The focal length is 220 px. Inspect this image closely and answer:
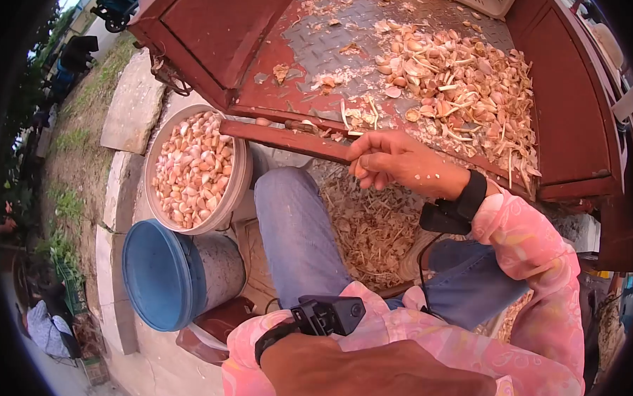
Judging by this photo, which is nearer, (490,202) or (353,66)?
(490,202)

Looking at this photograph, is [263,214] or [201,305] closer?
[263,214]

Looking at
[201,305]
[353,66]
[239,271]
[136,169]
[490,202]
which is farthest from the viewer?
[136,169]

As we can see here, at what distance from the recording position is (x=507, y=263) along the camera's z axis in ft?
0.64

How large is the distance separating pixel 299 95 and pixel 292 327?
32.5 cm

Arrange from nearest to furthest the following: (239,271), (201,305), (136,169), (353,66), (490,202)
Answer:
(490,202), (353,66), (201,305), (239,271), (136,169)

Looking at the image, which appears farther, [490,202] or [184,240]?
[184,240]

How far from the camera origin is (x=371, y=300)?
0.35 m

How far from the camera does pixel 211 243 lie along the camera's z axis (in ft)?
2.02

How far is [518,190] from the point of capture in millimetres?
276

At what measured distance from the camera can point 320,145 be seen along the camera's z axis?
320mm

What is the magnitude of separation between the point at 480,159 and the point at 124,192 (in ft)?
4.49

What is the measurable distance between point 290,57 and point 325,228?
1.082 ft

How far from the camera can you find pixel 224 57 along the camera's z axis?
276 millimetres

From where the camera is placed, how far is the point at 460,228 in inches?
9.14

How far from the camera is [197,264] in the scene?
0.48m

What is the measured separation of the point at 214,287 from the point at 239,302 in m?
0.29

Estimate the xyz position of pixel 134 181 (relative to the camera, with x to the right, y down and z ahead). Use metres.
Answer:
(-0.956, -0.086, 0.845)

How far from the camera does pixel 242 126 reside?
33.1 centimetres

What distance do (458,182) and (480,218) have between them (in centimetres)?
5.3

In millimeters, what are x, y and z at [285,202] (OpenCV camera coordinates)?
(-50, 7, 355)

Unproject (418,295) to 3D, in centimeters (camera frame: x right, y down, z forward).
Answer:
(18.8, 18.2, 34.6)

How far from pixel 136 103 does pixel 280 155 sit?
0.95 metres
